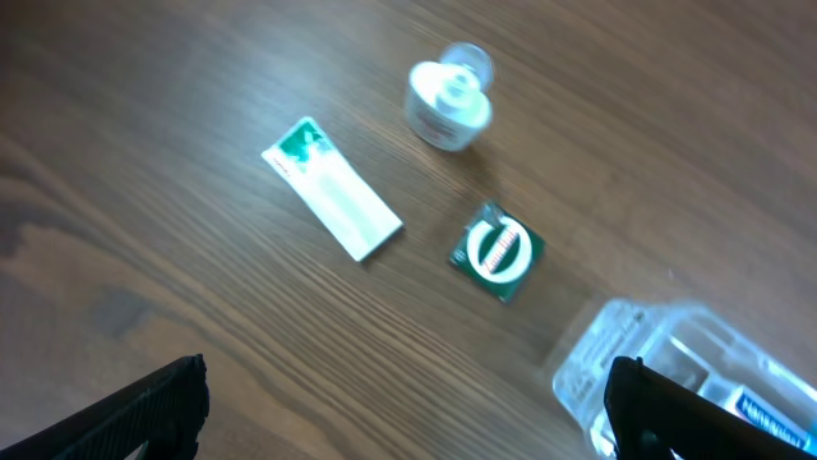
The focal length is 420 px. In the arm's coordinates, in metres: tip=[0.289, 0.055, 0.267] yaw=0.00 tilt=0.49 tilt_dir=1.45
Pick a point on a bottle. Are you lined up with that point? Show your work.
Bottle: pixel (449, 113)
Where the gripper would land: (388, 278)
Gap right in the picture: about 0.040 m
Gap up in the picture: about 0.122 m
Picture right, in the arm's axes = (cos(yaw), sin(yaw)) = (cos(0.00), sin(0.00)) = (1.000, 0.000)
Picture up, in the arm's axes = (-sin(yaw), cos(yaw)) = (0.000, 1.000)
Move = gap right * picture right + gap up * picture up = 0.040 * (1.000, 0.000) + 0.122 * (0.000, 1.000) = (0.040, 0.122) m
New position = tip + move = (0.289, 0.055) + (0.040, 0.122) = (0.329, 0.177) m
Length of the move = sqrt(0.040^2 + 0.122^2) = 0.128 m
Lined up (within 0.02 m)? 0.128 >= 0.02, so no
